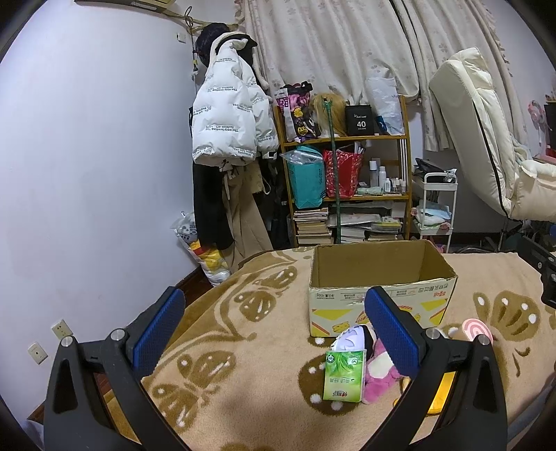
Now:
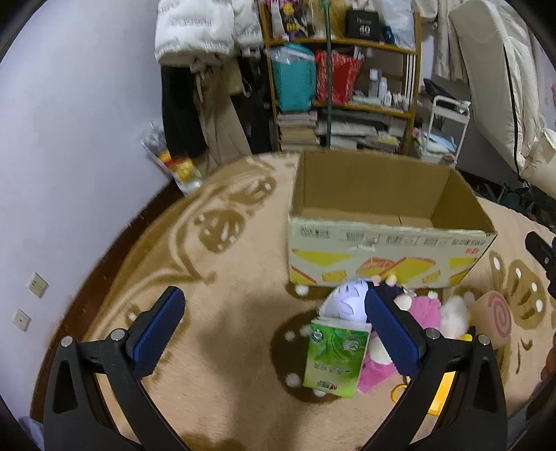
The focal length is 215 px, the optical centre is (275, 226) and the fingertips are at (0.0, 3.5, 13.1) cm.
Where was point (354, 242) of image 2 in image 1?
[350, 300]
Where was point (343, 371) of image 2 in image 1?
[349, 380]
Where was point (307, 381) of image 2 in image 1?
[325, 395]
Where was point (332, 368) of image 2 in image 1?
[342, 379]
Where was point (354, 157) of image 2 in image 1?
[353, 246]
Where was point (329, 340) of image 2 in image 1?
[338, 360]
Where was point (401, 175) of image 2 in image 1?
[387, 256]
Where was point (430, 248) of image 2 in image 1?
[402, 297]
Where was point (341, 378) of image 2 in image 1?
[349, 386]
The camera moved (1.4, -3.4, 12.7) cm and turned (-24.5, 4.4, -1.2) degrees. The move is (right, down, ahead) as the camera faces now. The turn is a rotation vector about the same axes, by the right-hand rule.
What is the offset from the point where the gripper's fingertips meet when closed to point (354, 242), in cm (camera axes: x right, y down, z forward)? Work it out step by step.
Same point in image 1: (350, 300)
Lens distortion: too large to triangulate
Depth ≈ 18.3 cm
Right of the camera ≈ 7.2 cm
Down from the camera ≈ 1.4 cm
From the fingertips = (right, down, depth) - fingertips = (7.2, 1.4, 18.3) - (0.0, 3.5, 13.1) = (7.2, -2.1, 5.2) cm
Between the fingers? no
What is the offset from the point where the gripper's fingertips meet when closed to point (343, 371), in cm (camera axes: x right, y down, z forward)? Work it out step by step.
Same point in image 1: (349, 380)
Lens distortion: too large to triangulate
Depth ≈ 14.7 cm
Right of the camera ≈ 5.9 cm
Down from the camera ≈ 12.5 cm
From the fingertips = (right, down, depth) - fingertips = (5.9, 12.5, 14.7) - (0.0, 3.5, 13.1) = (5.9, 9.0, 1.6) cm
Between the fingers? no
